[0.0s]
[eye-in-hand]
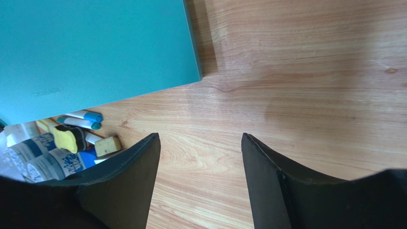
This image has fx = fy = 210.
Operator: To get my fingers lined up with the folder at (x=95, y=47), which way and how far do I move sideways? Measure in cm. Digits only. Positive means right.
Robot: -8
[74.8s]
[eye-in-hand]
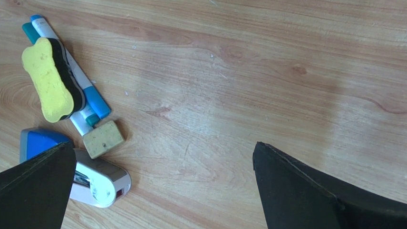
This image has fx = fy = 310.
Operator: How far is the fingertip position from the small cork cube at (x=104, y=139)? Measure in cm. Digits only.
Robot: 13
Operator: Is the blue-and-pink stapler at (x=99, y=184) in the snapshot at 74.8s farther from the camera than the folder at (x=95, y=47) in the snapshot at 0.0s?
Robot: yes
